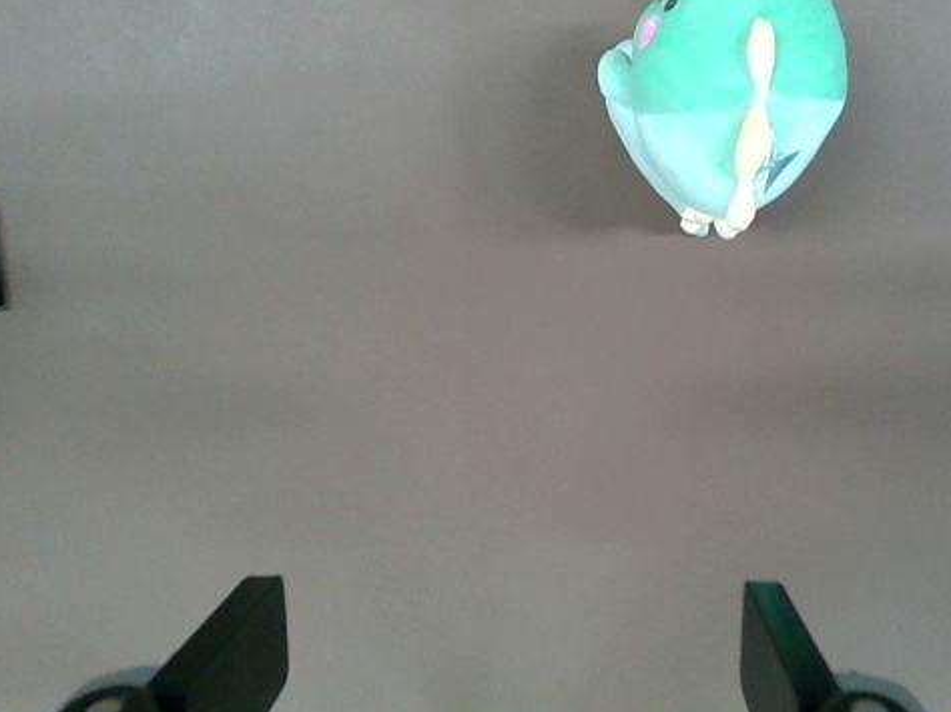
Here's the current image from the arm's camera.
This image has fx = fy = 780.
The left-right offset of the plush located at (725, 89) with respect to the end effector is 8.0cm right.
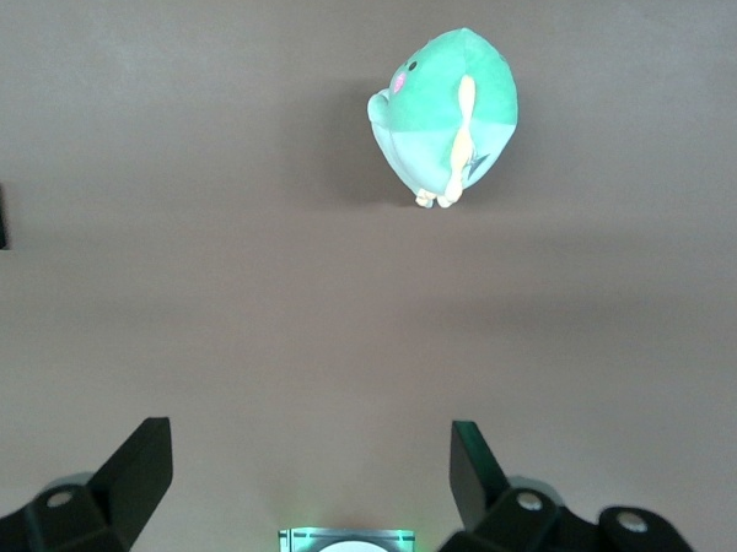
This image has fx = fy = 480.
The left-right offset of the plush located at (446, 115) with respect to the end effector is 8.6cm right.
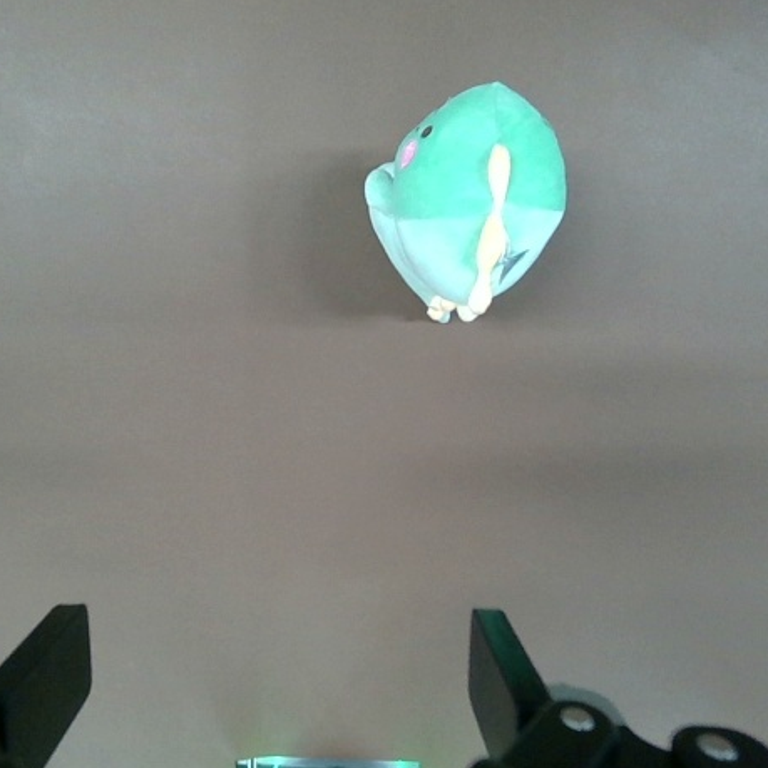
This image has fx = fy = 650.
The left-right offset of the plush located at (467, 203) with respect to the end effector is 9.0cm right.
